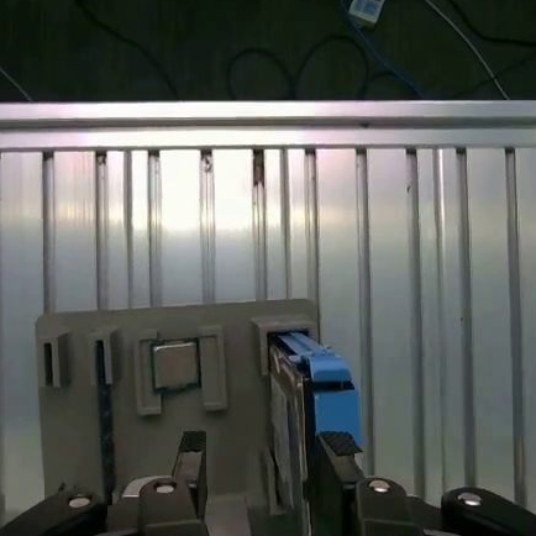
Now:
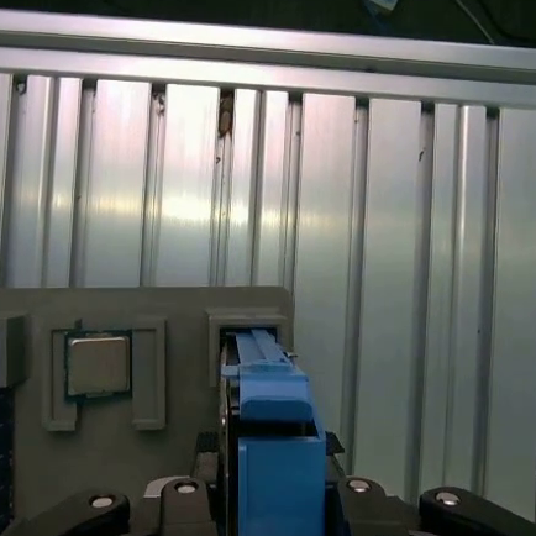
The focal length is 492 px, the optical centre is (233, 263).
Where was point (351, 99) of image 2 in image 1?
[352, 150]
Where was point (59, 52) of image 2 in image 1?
[129, 132]
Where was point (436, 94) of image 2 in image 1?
[416, 142]
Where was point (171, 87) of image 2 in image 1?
[215, 151]
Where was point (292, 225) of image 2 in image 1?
[314, 249]
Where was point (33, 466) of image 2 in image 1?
[135, 445]
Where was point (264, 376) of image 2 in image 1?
[320, 358]
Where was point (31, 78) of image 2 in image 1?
[110, 153]
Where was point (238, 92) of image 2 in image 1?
[266, 151]
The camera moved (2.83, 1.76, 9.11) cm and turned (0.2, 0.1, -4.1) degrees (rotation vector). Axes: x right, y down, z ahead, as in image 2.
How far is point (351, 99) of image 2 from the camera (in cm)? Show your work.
In image 1: (352, 150)
Lens distortion: small
Without the rotation = (352, 150) rotated by (-0.2, -0.1, 4.1) degrees = (359, 161)
Parallax in y = 161 - 99 = 62 px
Pixels from centre = 161 - 263 = -102 px
Depth = (focal length · move down - pixels from centre · move ahead) / parallax = (492 · 1.76 - (-102) · 9.11) / 62 = (865.92 - (-929.22)) / 62 = 1795.14 / 62 = 29.0 cm
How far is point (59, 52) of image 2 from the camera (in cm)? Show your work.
In image 1: (129, 132)
Lens distortion: small
Without the rotation = (129, 132) rotated by (-0.2, -0.1, 4.1) degrees = (138, 127)
Parallax in x = 138 - 59 = 79 px
Pixels from centre = 138 - 233 = -95 px
Depth = (focal length · move right - pixels from centre · move ahead) / parallax = (492 · 2.83 - (-95) · 9.11) / 79 = (1392.36 - (-865.45)) / 79 = 2257.81 / 79 = 28.6 cm
